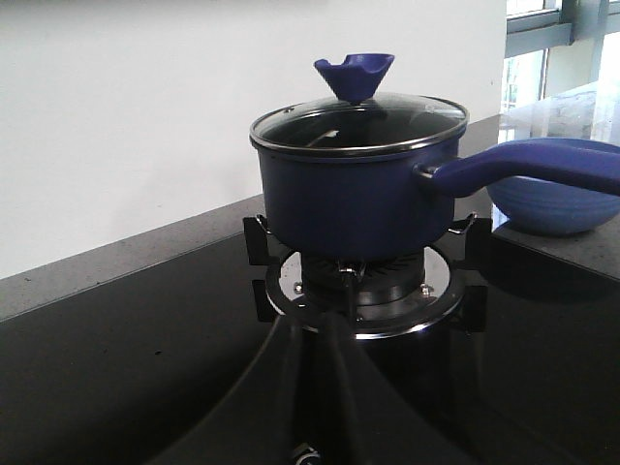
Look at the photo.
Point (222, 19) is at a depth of 56.7 centimeters.
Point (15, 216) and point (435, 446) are 53.6 centimeters apart.
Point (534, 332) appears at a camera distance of 35.6 centimeters.
